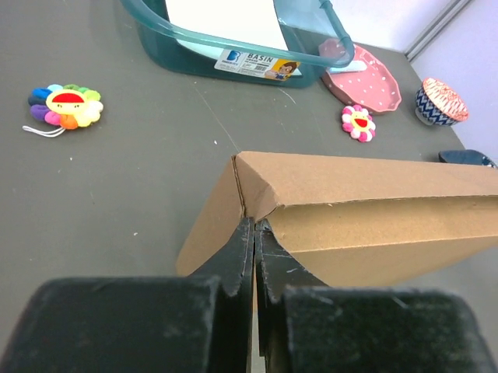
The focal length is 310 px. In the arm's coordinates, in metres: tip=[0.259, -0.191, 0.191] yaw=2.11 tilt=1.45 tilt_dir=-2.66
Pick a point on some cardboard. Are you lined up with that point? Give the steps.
Cardboard: at (363, 221)
Spot straight below the gripper: (254, 226)
Gap right in the picture ≈ 0.078 m
Gap up in the picture ≈ 0.021 m
Picture right, in the arm's axes = (cos(yaw), sin(yaw)) = (cos(2.11), sin(2.11)) = (-0.513, 0.858)
Picture up, in the arm's axes = (-sin(yaw), cos(yaw)) = (-0.858, -0.513)
Move = gap right × picture right + gap up × picture up = 0.078 × (-0.513, 0.858) + 0.021 × (-0.858, -0.513) = (-0.058, 0.056) m
New position = tip + move = (0.259, -0.191) + (-0.058, 0.056) = (0.201, -0.135) m
Length of the move = √((-0.058)² + 0.056²) = 0.081 m
Lined up (within 0.02 m)? 0.081 ≥ 0.02, so no
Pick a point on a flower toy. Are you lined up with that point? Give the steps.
Flower toy: at (70, 106)
Spot straight below the gripper: (254, 226)
Gap right in the picture ≈ -0.149 m
Gap up in the picture ≈ 0.181 m
Picture right, in the arm's axes = (cos(yaw), sin(yaw)) = (cos(2.11), sin(2.11)) = (-0.513, 0.858)
Picture up, in the arm's axes = (-sin(yaw), cos(yaw)) = (-0.858, -0.513)
Move = gap right × picture right + gap up × picture up = -0.149 × (-0.513, 0.858) + 0.181 × (-0.858, -0.513) = (-0.079, -0.221) m
New position = tip + move = (0.259, -0.191) + (-0.079, -0.221) = (0.180, -0.412) m
Length of the move = √((-0.079)² + (-0.221)²) = 0.235 m
Lined up (within 0.02 m)? 0.235 ≥ 0.02, so no
